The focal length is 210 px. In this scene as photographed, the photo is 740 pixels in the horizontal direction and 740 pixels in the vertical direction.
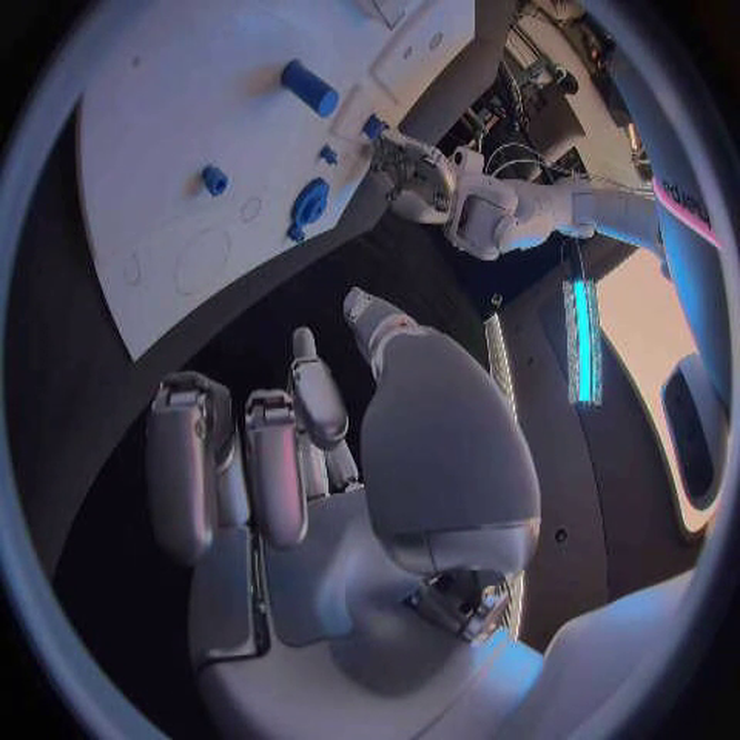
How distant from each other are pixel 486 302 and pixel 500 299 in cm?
17.8

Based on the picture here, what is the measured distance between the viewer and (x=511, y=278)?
2028mm

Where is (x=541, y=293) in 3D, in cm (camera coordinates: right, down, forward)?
(199.6, -68.9, 177.6)

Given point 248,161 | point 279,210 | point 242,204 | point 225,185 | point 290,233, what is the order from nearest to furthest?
point 225,185, point 248,161, point 242,204, point 279,210, point 290,233

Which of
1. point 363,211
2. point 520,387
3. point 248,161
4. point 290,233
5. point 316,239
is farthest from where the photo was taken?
point 520,387

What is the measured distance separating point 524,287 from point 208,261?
2887 millimetres

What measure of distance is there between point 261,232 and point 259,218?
21mm

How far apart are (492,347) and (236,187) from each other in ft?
8.250

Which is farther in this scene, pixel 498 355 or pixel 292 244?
pixel 498 355

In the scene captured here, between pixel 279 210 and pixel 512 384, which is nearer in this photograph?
pixel 279 210

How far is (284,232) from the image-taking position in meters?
0.249

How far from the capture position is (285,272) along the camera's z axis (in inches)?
14.63

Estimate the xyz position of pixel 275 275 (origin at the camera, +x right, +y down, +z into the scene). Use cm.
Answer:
(-16.2, -13.7, 34.0)

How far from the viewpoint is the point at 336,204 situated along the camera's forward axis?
1.062 feet

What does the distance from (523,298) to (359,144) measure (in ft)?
8.708

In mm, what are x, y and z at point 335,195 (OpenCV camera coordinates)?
(-48, -227, 290)

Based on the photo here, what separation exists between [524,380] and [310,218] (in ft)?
6.847

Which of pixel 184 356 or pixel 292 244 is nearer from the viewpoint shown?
pixel 184 356

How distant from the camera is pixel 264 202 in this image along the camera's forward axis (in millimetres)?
172

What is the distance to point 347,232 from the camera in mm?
519

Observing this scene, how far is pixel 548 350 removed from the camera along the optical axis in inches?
58.25

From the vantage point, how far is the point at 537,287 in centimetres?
187.2

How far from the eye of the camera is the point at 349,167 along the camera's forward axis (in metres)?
0.252
